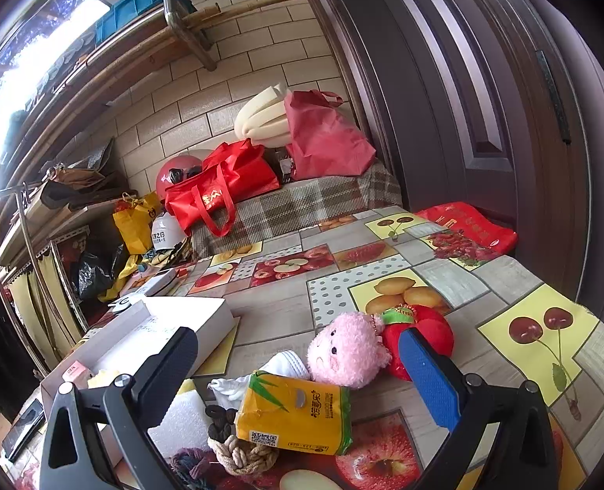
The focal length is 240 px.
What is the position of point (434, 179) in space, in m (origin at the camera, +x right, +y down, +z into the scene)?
(0.457, -0.233, 0.722)

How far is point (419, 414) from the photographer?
0.126 metres

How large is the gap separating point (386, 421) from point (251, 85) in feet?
4.106

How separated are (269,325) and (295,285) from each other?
0.317 ft

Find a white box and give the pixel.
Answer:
(206,318)

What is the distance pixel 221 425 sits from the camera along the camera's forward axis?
0.132 m

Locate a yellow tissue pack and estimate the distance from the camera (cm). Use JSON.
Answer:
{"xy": [294, 414], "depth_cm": 12.3}

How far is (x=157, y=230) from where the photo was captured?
35.12 inches

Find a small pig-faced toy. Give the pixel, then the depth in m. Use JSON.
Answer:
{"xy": [345, 350], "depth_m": 0.156}

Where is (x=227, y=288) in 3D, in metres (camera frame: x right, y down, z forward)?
(-0.146, 0.084, 0.450)

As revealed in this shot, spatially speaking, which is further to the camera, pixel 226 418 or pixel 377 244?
pixel 377 244

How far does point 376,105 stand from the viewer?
73.4 centimetres

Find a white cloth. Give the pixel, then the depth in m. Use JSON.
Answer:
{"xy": [287, 365], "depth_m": 0.179}

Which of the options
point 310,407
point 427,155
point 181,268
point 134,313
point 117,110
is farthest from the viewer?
point 117,110

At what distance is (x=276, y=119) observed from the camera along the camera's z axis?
768 millimetres

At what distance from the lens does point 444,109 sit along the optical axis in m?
0.591

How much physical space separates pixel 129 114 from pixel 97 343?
1258mm

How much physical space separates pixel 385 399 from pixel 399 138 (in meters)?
0.756

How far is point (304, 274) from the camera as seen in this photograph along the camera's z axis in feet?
1.349

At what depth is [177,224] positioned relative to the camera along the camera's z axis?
35.24 inches

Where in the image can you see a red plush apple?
(429,338)

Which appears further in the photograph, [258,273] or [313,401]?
[258,273]

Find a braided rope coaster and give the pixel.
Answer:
[243,455]
